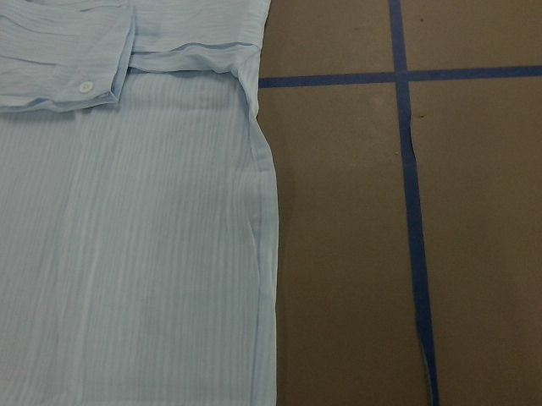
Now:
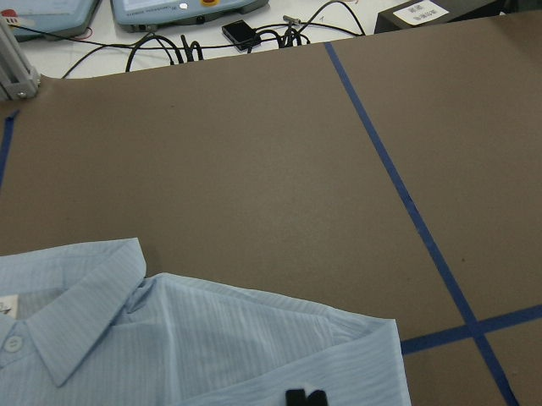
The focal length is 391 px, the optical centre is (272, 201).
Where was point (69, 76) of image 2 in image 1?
out of view
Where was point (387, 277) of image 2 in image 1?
[334, 23]
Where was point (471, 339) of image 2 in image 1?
[393, 84]
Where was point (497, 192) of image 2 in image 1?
out of view
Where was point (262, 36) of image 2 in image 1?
out of view
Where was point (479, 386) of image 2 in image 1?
[380, 120]
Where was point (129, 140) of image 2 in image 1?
out of view
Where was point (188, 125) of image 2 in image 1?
out of view
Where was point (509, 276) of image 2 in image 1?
[465, 39]
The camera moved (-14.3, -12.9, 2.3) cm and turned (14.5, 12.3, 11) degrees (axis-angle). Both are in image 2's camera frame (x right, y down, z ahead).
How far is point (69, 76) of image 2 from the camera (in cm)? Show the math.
Match in image 1: out of view, so can't triangulate
Depth ≈ 66.5 cm
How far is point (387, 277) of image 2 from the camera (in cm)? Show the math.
Match in image 1: (334, 23)
Lens distortion: small
Corrected for the turn = (334, 23) rotated by (-14.5, -12.3, -11) degrees = (225, 132)
Shift in x = 225 − 387 = -162 px
Pixels from centre = 225 − 272 = -47 px
Depth = (focal length × move right − pixels from centre × move ahead) ÷ shift = (391 × (-14.3) − (-47) × 2.3) ÷ (-162) = (-5591.3 − (-108.1)) ÷ (-162) = -5483.2 ÷ (-162) = 33.8 cm
